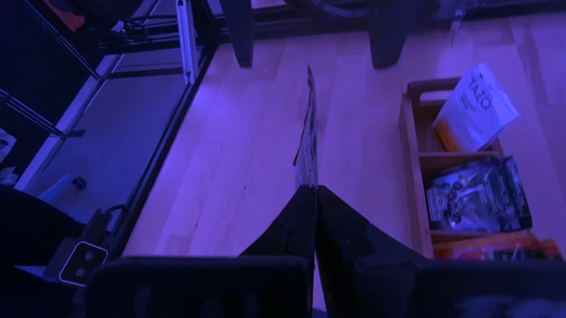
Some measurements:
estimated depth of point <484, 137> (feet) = 0.9
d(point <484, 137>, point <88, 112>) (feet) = 7.8
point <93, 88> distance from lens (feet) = 7.1
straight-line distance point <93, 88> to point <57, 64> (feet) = 0.8
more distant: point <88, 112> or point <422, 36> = point <88, 112>
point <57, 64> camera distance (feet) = 6.5
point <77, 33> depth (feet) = 7.1
